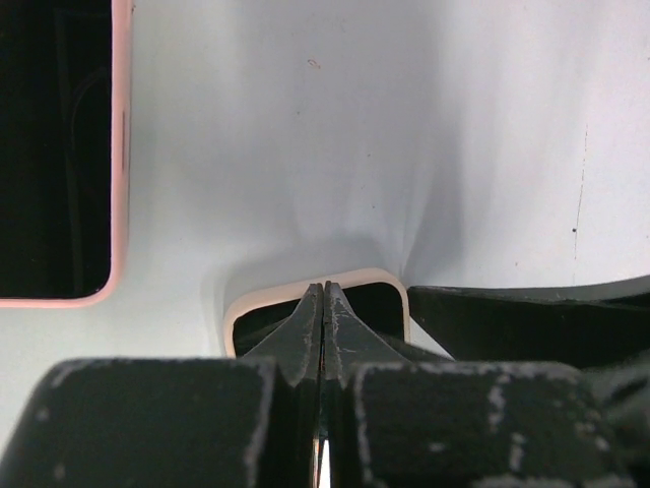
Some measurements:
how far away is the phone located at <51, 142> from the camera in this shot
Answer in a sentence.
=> From the lens, the phone located at <51, 142> is about 11.3 cm away.
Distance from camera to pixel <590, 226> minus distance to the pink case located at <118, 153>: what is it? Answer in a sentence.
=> Pixel <590, 226> is farther from the camera than the pink case located at <118, 153> by 7.5 cm.
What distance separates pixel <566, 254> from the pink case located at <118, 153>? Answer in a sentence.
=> A straight line from pixel <566, 254> to the pink case located at <118, 153> would be 19.9 cm long.
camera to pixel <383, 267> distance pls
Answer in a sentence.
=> In camera coordinates, pixel <383, 267> has a depth of 16.4 cm.
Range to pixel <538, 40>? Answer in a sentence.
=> Pixel <538, 40> lies at roughly 15.8 cm from the camera.
